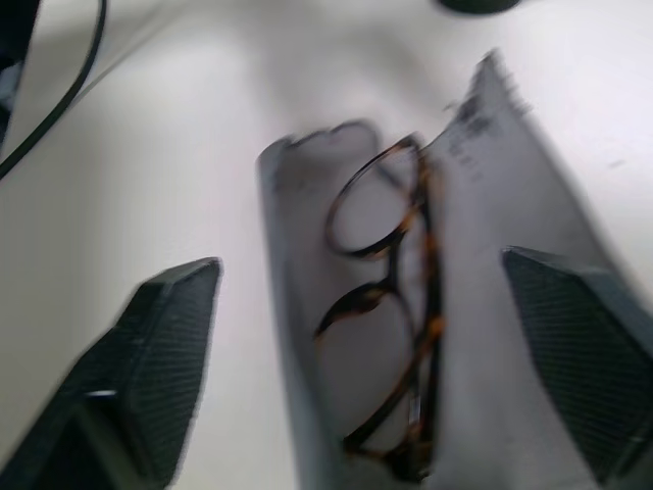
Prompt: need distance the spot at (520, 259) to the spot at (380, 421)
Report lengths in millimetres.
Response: 79

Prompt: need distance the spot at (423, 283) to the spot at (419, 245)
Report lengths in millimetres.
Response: 18

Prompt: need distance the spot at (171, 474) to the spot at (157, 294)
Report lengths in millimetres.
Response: 31

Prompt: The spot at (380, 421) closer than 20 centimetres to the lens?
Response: yep

